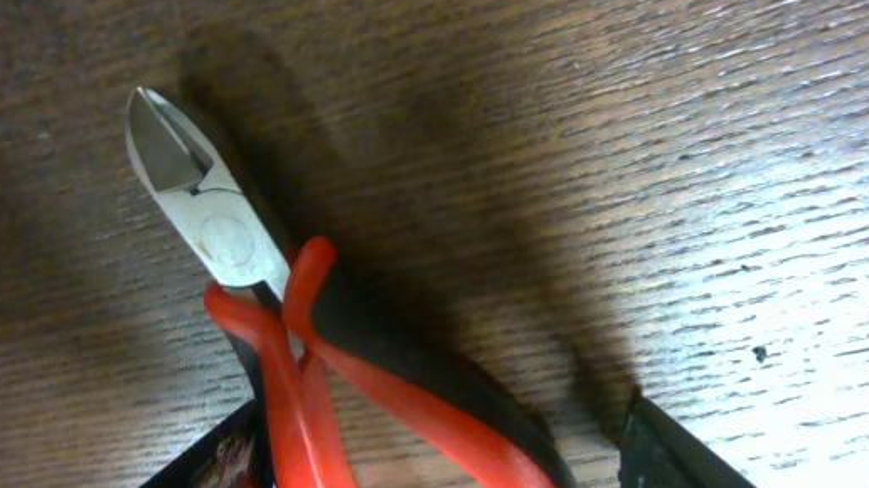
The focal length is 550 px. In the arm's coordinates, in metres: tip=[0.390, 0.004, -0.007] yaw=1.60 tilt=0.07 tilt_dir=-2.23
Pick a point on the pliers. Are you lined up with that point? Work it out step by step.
Pliers: pixel (330, 328)
Going straight down, the gripper lands at: (453, 427)
Offset right in the image ≈ -0.018 m
Offset up in the image ≈ 0.024 m
Image right, in the arm's axes = (cos(yaw), sin(yaw)) = (cos(1.60), sin(1.60)) = (-0.029, 1.000)
Image up, in the arm's axes = (-sin(yaw), cos(yaw)) = (-1.000, -0.029)
Move = offset right * image right + offset up * image up = -0.018 * (-0.029, 1.000) + 0.024 * (-1.000, -0.029) = (-0.023, -0.019) m
New position = tip + move = (0.390, 0.004) + (-0.023, -0.019) = (0.367, -0.015) m
Distance to move = sqrt((-0.023)^2 + (-0.019)^2) = 0.030 m
Lined up (within 0.02 m)? 0.030 >= 0.02, so no
